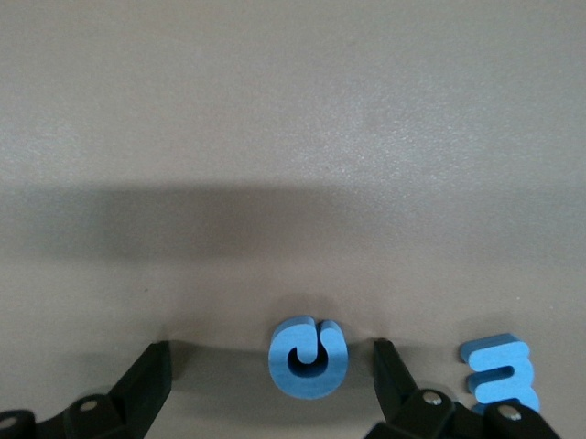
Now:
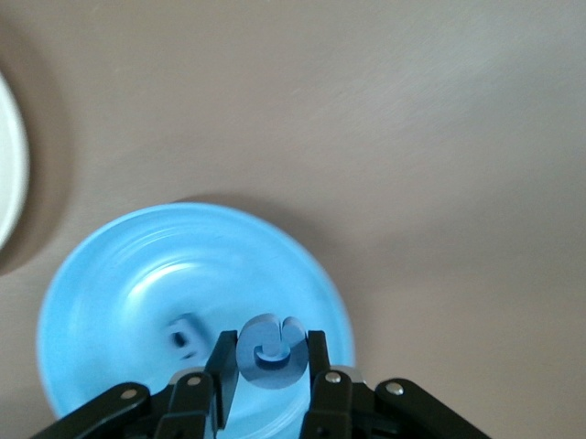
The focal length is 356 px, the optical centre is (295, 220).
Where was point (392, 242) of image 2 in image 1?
out of view
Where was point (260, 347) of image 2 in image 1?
moved
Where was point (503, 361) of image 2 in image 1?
out of view
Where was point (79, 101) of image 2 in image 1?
out of view
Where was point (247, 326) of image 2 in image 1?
moved
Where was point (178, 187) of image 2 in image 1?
out of view
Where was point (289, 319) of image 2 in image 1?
moved
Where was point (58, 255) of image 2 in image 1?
out of view
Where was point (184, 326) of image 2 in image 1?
out of view
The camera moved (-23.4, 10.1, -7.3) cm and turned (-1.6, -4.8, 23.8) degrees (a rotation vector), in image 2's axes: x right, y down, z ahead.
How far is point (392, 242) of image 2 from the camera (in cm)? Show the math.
Match in image 1: out of view, so can't triangulate
Depth ~ 23.4 cm
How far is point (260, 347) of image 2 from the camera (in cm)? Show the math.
Match in image 1: it moved, so can't triangulate
Depth ~ 15.1 cm
